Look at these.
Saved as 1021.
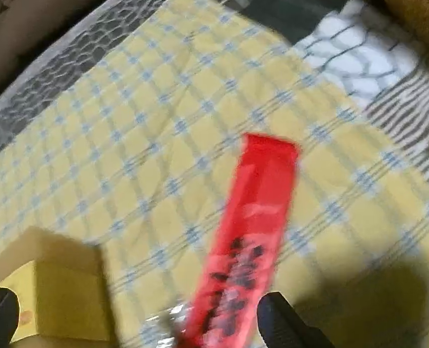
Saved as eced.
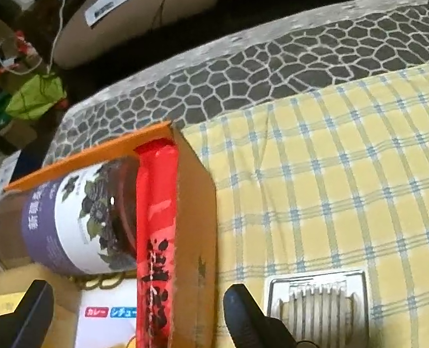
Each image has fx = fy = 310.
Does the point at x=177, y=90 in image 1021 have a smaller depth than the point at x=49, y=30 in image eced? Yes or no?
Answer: yes
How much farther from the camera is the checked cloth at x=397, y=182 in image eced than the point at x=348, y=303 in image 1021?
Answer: 0.084 m
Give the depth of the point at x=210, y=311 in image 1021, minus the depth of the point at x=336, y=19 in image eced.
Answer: -0.223 m
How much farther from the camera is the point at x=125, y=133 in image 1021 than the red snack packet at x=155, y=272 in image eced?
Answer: 0.092 m
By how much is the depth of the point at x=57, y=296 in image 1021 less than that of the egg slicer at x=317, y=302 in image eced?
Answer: 0.031 m
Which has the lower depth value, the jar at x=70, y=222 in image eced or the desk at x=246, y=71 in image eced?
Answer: the jar
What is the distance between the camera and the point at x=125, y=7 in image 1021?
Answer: 0.419 m
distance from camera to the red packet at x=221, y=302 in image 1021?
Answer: 0.171 m
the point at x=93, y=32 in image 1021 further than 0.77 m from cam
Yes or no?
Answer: no
